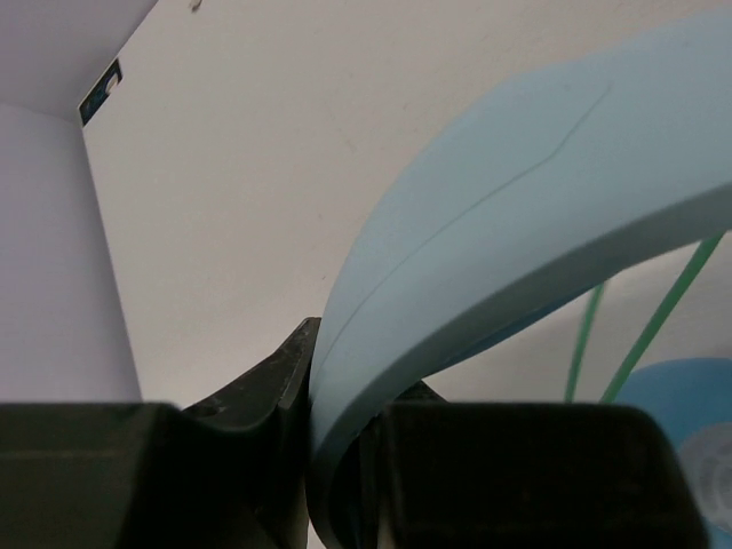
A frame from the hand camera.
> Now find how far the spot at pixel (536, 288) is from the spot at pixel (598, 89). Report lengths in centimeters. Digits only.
3.2
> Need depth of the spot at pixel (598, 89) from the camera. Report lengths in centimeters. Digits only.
6.6
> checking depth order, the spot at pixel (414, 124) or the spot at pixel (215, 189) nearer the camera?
spot at pixel (414, 124)
